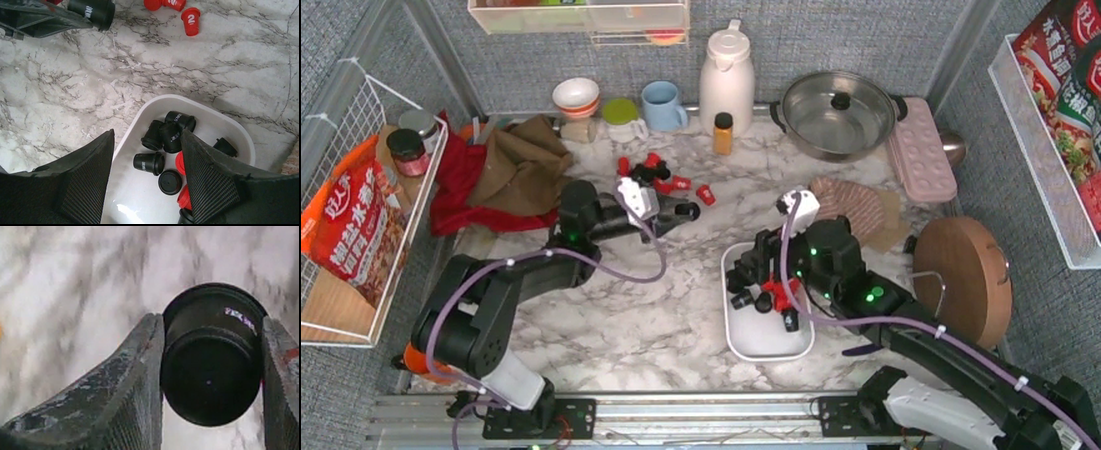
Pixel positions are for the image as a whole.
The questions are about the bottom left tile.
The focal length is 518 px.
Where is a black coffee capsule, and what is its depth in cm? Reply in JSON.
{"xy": [211, 355], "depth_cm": 12.9}
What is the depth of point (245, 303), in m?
0.153
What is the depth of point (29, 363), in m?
0.406
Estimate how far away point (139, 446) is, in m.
0.095
